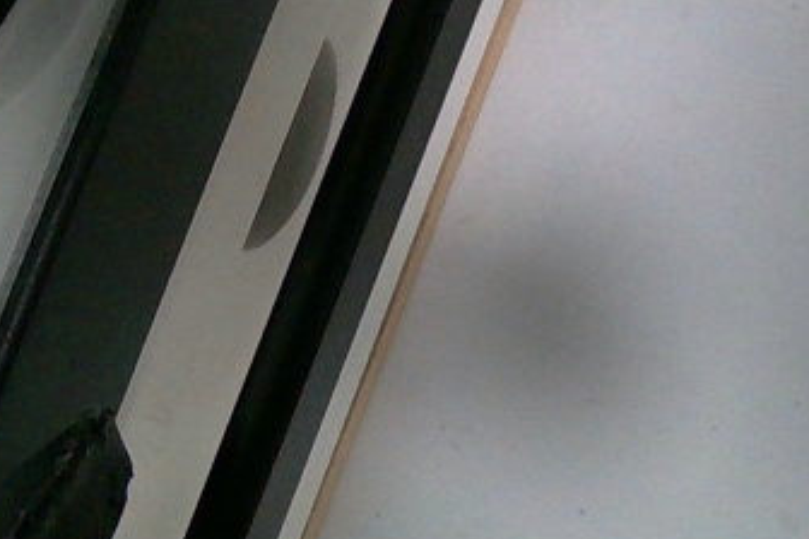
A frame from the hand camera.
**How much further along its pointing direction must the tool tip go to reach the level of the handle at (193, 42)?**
The handle at (193, 42): 3.5 cm.

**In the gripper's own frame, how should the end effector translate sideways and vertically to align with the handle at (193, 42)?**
It's 3.5 cm to the left and 3.0 cm up in the gripper's frame.

